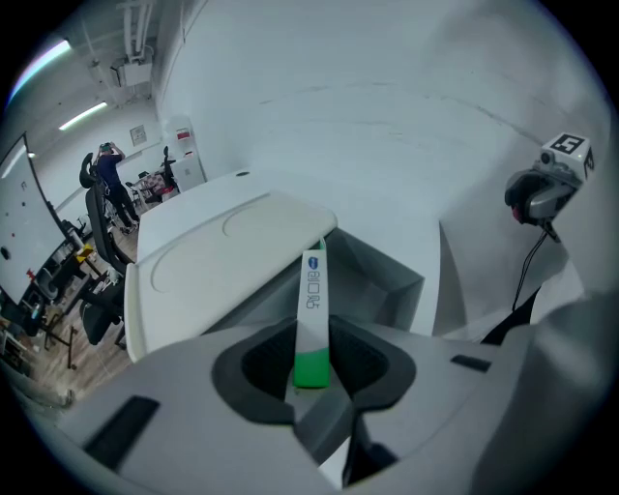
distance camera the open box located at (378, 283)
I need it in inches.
7.1 inches

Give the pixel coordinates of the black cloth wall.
There isn't a black cloth wall in this view.

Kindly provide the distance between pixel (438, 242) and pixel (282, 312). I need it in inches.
13.5 inches

